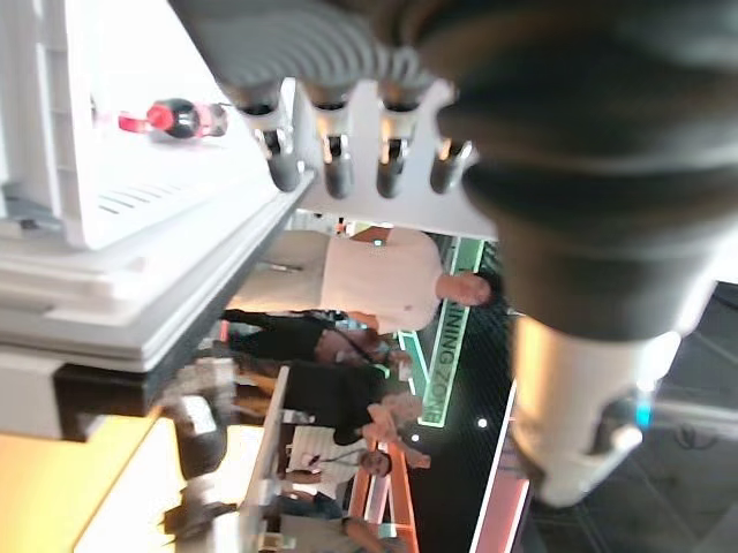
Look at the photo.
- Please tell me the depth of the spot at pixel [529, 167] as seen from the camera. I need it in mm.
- About 61 millimeters.
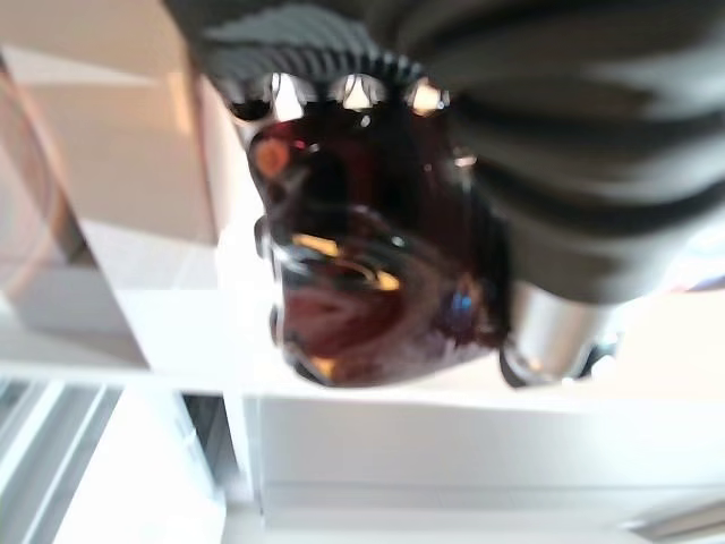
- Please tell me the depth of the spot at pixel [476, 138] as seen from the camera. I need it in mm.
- About 63 millimeters.
